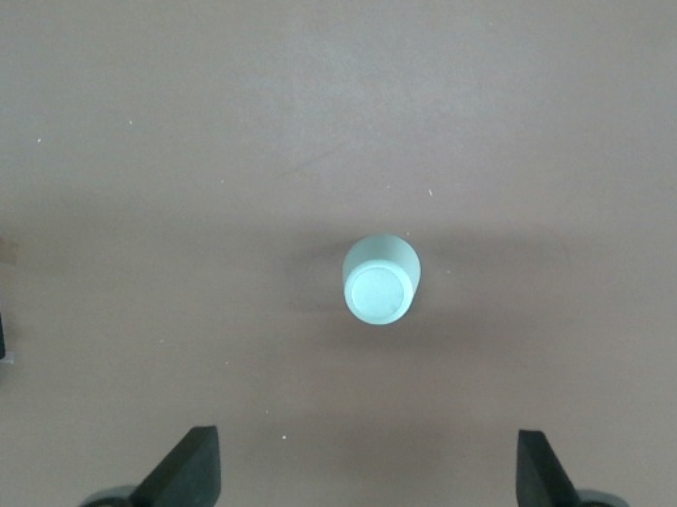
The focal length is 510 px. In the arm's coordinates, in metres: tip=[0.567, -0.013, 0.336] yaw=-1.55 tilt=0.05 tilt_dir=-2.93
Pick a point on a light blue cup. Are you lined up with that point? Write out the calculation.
Light blue cup: at (382, 268)
Going straight down, the gripper lands at: (387, 280)
Offset right in the picture ≈ -0.004 m
Offset up in the picture ≈ 0.009 m
Picture right, in the arm's axes = (cos(yaw), sin(yaw)) = (cos(-1.55), sin(-1.55)) = (0.021, -1.000)
Picture up, in the arm's axes = (-sin(yaw), cos(yaw)) = (1.000, 0.021)
Move = offset right × picture right + offset up × picture up = -0.004 × (0.021, -1.000) + 0.009 × (1.000, 0.021) = (0.009, 0.004) m
Goal = tip + move = (0.567, -0.013) + (0.009, 0.004) = (0.576, -0.009) m
Length of the move = √(0.009² + 0.004²) = 0.010 m
Lined up (within 0.02 m)? 0.010 < 0.02, so yes
